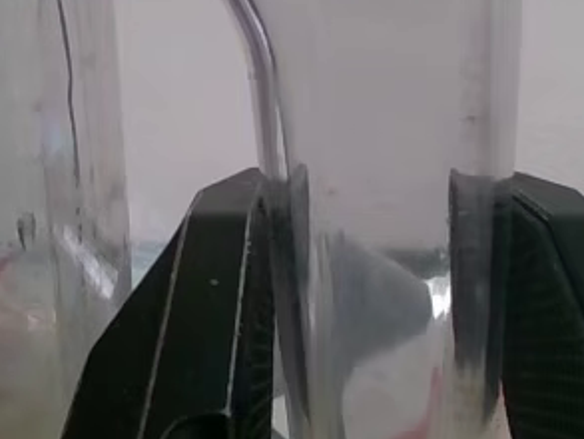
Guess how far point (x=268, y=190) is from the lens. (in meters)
0.082m
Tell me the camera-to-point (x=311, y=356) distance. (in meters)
0.095m
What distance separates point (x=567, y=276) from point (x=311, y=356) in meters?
0.035m
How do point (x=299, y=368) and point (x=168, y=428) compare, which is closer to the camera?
point (x=168, y=428)
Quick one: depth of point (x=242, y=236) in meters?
0.076m
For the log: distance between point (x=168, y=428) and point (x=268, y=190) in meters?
0.030m
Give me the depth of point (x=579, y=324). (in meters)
0.068m
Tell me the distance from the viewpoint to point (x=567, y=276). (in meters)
0.071m
